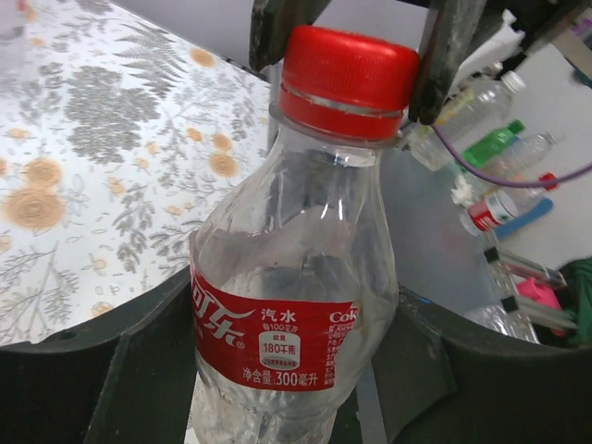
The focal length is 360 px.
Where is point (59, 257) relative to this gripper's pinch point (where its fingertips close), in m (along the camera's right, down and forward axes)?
(-0.201, 0.010, 0.169)

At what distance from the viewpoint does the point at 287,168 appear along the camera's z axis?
0.293 feet

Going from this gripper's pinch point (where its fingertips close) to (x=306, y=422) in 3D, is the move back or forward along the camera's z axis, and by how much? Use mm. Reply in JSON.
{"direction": "back", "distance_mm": 39}

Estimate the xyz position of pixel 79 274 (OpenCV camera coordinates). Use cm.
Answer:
(-18.6, 4.3, 32.0)

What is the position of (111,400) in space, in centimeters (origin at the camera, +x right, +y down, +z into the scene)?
(-3.4, 3.4, 6.9)

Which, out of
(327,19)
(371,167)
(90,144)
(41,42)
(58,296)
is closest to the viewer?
(371,167)

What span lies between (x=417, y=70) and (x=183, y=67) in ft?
1.783

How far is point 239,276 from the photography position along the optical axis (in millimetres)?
88

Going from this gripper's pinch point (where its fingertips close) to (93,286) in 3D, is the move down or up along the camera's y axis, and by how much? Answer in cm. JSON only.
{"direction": "down", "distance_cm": 3.6}

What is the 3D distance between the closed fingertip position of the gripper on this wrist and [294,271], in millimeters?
64

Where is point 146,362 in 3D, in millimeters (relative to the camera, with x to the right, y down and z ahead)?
(-34, 32, 85)

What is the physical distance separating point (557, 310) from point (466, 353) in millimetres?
891

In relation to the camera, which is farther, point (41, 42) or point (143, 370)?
point (41, 42)

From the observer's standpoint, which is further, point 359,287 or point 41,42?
point 41,42

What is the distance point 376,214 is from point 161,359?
2.67 inches

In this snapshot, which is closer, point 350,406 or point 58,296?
point 58,296

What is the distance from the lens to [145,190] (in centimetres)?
39.9

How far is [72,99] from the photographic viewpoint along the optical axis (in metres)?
0.409

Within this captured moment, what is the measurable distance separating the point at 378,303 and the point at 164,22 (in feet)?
2.169

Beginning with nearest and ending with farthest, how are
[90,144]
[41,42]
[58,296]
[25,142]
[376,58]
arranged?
[376,58] < [58,296] < [25,142] < [90,144] < [41,42]

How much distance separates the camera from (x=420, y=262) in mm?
605

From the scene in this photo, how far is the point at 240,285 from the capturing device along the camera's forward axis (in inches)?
3.44

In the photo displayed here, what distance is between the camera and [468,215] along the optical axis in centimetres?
75.4

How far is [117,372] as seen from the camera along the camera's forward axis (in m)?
0.071

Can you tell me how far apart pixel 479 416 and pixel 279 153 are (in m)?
0.068

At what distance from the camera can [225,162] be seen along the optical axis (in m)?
0.485
